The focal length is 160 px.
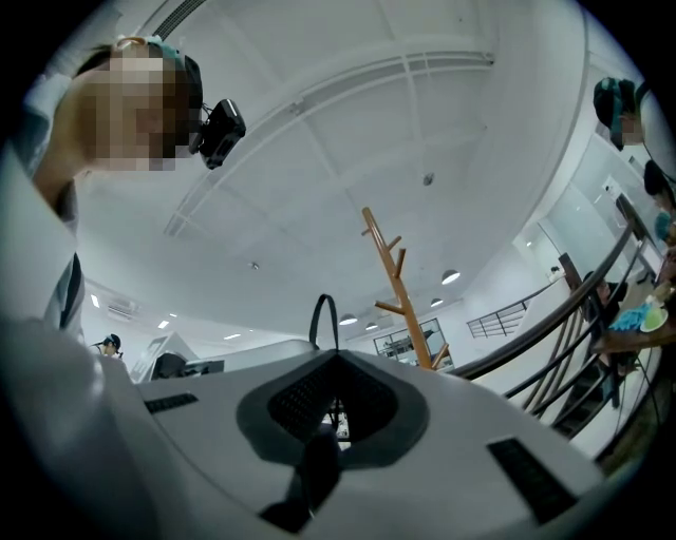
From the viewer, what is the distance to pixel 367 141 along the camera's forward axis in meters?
1.799

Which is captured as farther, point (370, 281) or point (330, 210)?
point (370, 281)

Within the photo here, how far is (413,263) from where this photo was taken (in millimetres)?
4301

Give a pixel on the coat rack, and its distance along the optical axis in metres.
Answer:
(400,290), 0.428 metres

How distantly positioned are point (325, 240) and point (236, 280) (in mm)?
2128

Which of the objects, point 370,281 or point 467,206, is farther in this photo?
point 370,281

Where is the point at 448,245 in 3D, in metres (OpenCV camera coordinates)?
(3.029, -0.684, 3.851)

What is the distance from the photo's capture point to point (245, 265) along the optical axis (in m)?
2.941

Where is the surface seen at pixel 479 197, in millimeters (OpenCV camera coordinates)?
(3035, -1564, 2595)

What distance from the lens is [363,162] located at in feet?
6.730

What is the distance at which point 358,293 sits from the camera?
509.9cm

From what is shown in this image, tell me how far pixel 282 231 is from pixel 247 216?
646 millimetres

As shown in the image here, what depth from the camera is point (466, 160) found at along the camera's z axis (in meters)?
2.036

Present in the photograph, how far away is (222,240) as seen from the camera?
245.0 cm

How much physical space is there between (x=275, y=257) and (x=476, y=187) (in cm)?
446.9

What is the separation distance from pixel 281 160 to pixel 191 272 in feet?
9.322

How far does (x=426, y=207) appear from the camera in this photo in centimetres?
286.4

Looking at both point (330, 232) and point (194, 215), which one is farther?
point (330, 232)
